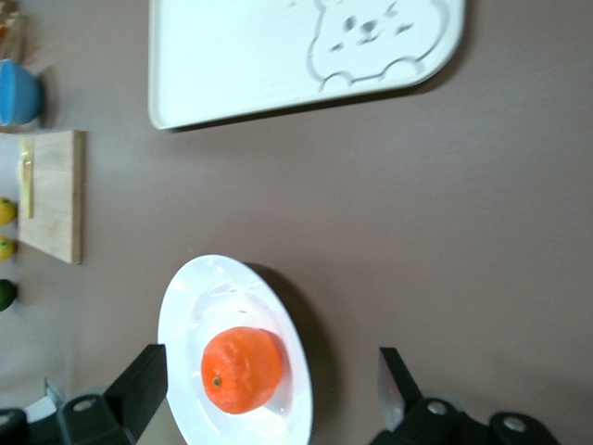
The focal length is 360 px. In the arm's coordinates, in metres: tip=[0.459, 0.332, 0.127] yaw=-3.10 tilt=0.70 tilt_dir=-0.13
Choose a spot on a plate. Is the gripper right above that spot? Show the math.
Plate: pixel (215, 294)
Going straight down, the gripper lands at: (399, 301)
Error right in the image ≈ -0.198 m
Error up in the image ≈ -0.015 m
Image right, in the arm's axes = (cos(yaw), sin(yaw)) = (cos(-3.10), sin(-3.10)) = (-0.999, -0.042)
Image up, in the arm's axes = (-sin(yaw), cos(yaw)) = (0.042, -0.999)
Move = error right × image right + error up × image up = -0.198 × (-0.999, -0.042) + (-0.015) × (0.042, -0.999) = (0.197, 0.023) m
Target = tip + move = (0.459, 0.332) + (0.197, 0.023) = (0.656, 0.355) m
Distance to move = √(0.197² + 0.023²) = 0.198 m
Lined up (within 0.02 m)? 0.198 ≥ 0.02, so no
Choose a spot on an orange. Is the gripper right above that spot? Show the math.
Orange: pixel (242, 361)
Going straight down, the gripper lands at: (399, 301)
Error right in the image ≈ -0.115 m
Error up in the image ≈ -0.055 m
Image right, in the arm's axes = (cos(yaw), sin(yaw)) = (cos(-3.10), sin(-3.10)) = (-0.999, -0.042)
Image up, in the arm's axes = (-sin(yaw), cos(yaw)) = (0.042, -0.999)
Move = error right × image right + error up × image up = -0.115 × (-0.999, -0.042) + (-0.055) × (0.042, -0.999) = (0.113, 0.060) m
Target = tip + move = (0.459, 0.332) + (0.113, 0.060) = (0.572, 0.392) m
Distance to move = √(0.113² + 0.060²) = 0.128 m
Lined up (within 0.02 m)? 0.128 ≥ 0.02, so no
